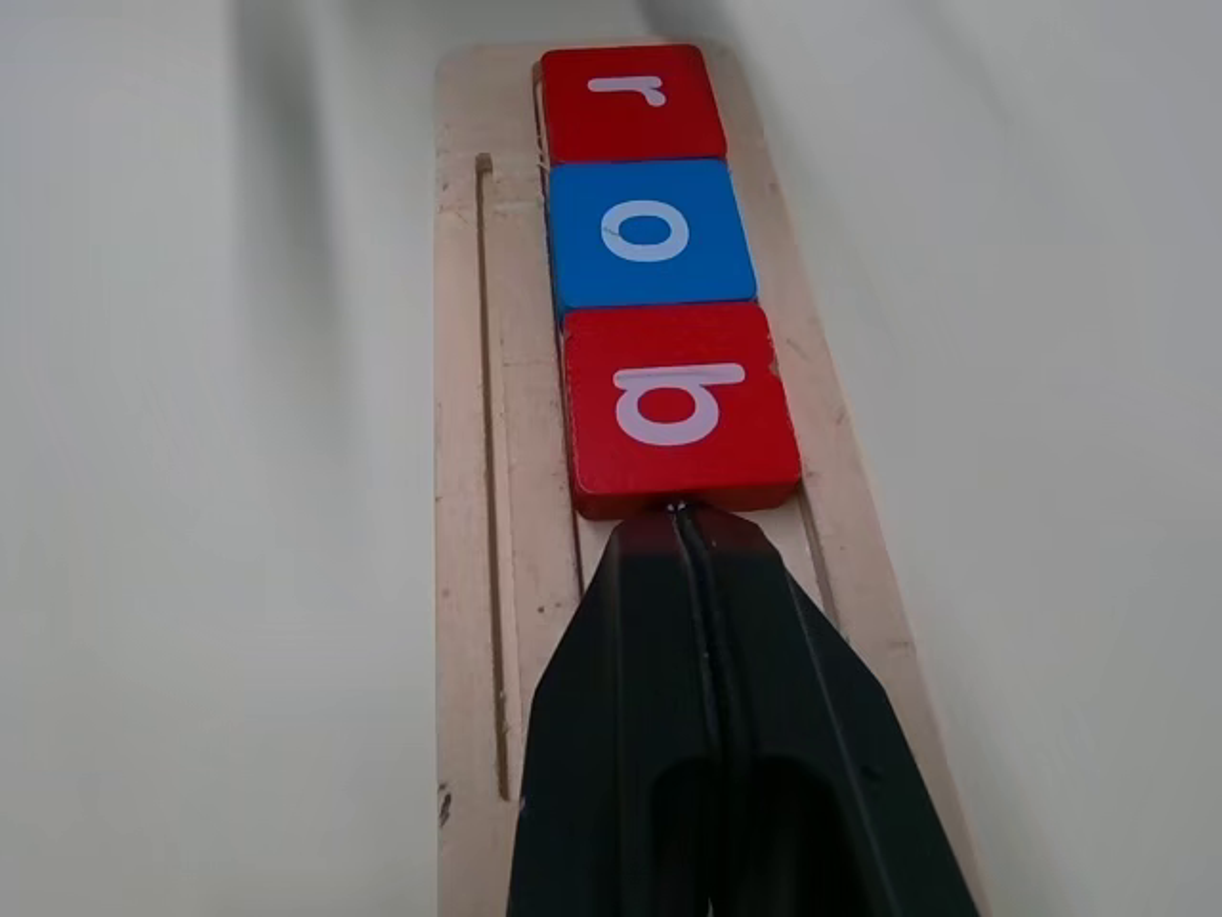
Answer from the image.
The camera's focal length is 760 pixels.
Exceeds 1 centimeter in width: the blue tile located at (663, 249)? Yes
